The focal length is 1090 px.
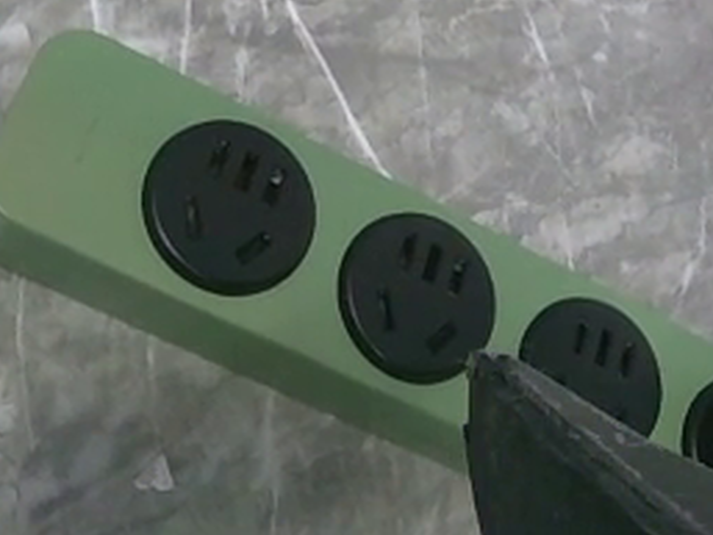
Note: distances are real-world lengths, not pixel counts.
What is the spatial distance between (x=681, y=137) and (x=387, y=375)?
13.6cm

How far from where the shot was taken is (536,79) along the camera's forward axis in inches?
11.81

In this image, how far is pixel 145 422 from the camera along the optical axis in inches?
9.12

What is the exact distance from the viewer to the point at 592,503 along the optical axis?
10.4cm

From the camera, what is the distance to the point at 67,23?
24.5cm

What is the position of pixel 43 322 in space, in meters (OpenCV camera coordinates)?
(-0.067, 0.012, 0.227)

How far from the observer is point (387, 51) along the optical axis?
28.1 cm

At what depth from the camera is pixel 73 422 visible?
22.5cm

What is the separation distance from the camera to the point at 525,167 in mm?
291

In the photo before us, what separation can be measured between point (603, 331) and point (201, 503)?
9.7cm

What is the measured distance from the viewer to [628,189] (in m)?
0.304

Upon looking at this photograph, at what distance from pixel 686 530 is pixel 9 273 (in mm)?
170

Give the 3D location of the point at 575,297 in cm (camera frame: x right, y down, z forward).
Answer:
(4.8, 0.7, 25.0)

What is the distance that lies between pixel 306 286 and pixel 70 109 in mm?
60

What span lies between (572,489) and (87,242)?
0.408 ft

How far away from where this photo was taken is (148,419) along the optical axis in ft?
0.761

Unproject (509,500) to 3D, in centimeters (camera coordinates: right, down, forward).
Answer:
(1.8, 2.7, 13.2)

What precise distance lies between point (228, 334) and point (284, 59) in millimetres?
80
